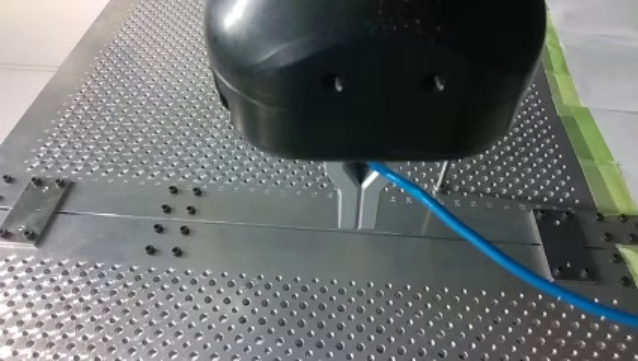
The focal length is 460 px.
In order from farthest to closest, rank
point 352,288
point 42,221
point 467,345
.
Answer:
1. point 42,221
2. point 352,288
3. point 467,345

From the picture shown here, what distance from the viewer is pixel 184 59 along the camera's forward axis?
76.5 centimetres

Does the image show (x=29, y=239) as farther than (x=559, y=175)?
No

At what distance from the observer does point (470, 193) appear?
58.4 cm

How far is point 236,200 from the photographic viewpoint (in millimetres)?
568

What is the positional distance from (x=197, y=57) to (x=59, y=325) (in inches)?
18.76

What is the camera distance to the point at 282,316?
0.469 m

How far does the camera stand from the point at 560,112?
692 millimetres

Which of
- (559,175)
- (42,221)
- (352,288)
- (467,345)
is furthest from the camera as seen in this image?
(559,175)

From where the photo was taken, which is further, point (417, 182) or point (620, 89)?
point (620, 89)

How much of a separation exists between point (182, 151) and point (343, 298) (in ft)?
1.004

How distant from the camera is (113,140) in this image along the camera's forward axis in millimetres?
633

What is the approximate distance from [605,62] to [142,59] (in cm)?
79.1

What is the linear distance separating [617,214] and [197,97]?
59.7 centimetres

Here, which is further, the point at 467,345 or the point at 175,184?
the point at 175,184

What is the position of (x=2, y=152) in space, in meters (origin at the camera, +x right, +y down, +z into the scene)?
(-0.432, -0.057, 0.613)

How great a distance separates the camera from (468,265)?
1.684 feet

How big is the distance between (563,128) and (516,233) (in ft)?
0.734

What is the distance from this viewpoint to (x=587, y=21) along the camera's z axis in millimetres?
876

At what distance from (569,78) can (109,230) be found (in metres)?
0.723

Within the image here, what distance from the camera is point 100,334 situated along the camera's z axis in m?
0.454

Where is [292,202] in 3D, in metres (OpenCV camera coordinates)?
(-0.039, 0.009, 0.569)

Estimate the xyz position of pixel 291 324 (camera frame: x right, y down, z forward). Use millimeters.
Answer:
(-34, 131, 464)
